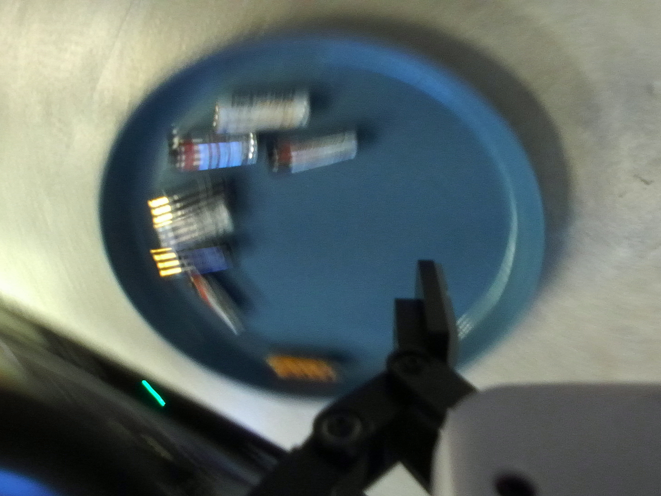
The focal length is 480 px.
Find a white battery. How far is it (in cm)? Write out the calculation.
Position in the image: (261, 113)
Edges: (214, 116), (310, 109)
Size in pixels = √((310 - 214)² + (116 - 109)²) = 96 px
Real size ≈ 4.8 cm
Distance from the camera = focal length × real size / size in pixels = 480 × 4.8 / 96 = 24.0 cm
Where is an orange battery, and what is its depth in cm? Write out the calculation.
Position in the image: (304, 367)
Edges: (269, 365), (336, 370)
Size in pixels = √((336 - 269)² + (370 - 365)²) = 67 px
Real size ≈ 4.7 cm
Distance from the camera = focal length × real size / size in pixels = 480 × 4.7 / 67 = 33.7 cm
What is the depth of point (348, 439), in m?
0.09
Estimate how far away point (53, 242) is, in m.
0.31
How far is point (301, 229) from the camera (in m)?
0.29
